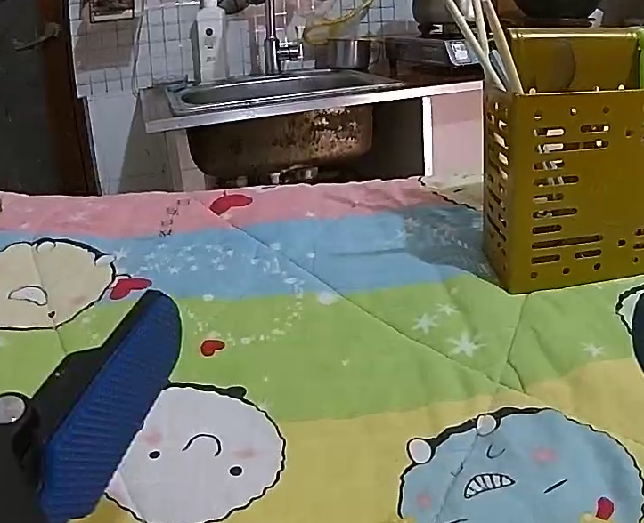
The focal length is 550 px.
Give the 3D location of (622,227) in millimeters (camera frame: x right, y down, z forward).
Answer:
(191, -16, 316)

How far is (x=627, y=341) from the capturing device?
0.261 m

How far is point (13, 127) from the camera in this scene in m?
1.424

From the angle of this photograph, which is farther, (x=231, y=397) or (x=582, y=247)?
(x=582, y=247)

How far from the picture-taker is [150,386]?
0.104 m

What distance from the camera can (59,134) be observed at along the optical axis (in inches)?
57.72

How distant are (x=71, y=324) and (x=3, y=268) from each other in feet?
0.401

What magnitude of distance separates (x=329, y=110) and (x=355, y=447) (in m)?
1.025

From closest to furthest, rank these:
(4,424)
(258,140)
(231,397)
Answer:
(4,424), (231,397), (258,140)

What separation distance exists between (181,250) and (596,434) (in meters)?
0.323

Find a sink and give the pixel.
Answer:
(271, 92)

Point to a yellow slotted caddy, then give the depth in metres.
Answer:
(600, 189), 0.306 metres

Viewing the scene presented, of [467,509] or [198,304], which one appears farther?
[198,304]

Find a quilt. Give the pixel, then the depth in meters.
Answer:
[315,313], 0.333 meters

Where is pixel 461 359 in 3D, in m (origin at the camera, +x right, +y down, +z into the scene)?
(0.071, 0.053, 0.280)

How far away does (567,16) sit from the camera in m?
1.406

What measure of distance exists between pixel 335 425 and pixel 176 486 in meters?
0.077

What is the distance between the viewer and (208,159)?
1.186 metres

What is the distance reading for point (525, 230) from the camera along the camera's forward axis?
0.320 metres

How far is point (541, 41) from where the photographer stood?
338 mm
